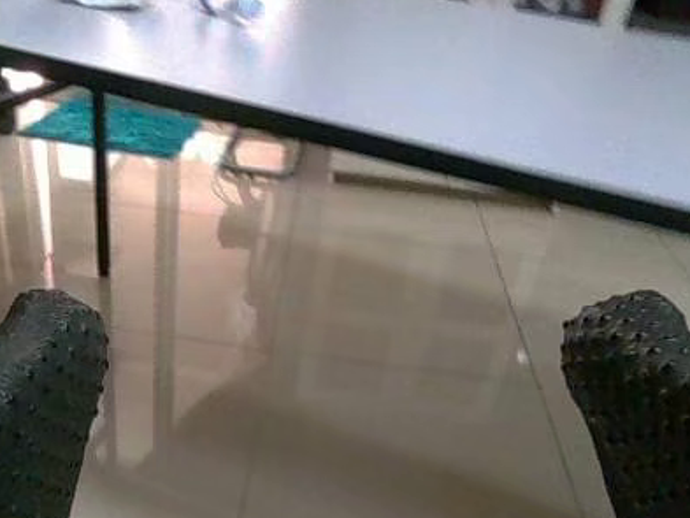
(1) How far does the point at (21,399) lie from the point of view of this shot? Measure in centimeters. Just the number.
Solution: 7.0
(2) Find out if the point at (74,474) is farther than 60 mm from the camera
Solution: Yes
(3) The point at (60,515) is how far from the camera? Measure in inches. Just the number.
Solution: 3.2
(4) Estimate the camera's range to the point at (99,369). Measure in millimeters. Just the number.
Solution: 101
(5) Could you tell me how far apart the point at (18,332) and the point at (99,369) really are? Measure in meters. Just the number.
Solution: 0.017
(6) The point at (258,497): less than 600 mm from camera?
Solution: No
